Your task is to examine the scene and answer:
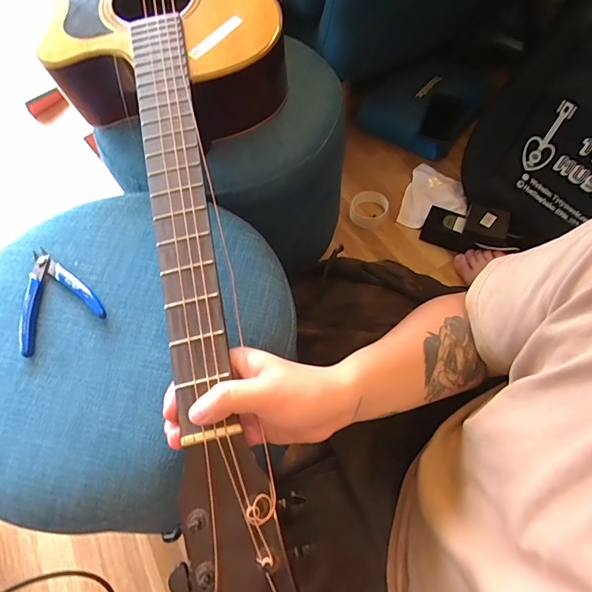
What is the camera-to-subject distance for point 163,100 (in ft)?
1.38

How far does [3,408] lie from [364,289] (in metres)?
0.44

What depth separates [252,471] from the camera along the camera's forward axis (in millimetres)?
300

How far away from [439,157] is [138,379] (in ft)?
2.82

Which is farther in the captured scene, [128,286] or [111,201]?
[111,201]

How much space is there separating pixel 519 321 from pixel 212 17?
46.6 centimetres

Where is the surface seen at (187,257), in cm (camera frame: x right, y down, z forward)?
(-9.2, -3.3, 35.3)

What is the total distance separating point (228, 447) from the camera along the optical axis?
11.80 inches

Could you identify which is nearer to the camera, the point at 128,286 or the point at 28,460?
the point at 28,460

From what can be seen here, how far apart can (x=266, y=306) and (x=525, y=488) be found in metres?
0.26

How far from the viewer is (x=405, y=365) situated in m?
0.39

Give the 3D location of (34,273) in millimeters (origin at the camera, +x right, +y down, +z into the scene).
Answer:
(-265, -23, 424)

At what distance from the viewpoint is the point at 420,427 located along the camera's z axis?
51.0cm

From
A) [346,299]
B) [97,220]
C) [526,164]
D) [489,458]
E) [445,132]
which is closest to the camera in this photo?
[489,458]

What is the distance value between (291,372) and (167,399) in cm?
9.5

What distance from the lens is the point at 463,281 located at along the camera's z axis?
791 millimetres

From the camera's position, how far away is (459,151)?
95.7 cm

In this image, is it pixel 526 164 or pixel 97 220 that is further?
pixel 526 164

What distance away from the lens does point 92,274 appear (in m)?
0.43

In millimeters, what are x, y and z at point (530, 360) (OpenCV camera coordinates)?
(187, 51, 325)

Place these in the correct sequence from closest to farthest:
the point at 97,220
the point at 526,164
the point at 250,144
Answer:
the point at 97,220, the point at 250,144, the point at 526,164

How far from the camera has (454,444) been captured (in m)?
0.43

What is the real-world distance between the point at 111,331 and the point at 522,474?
362mm
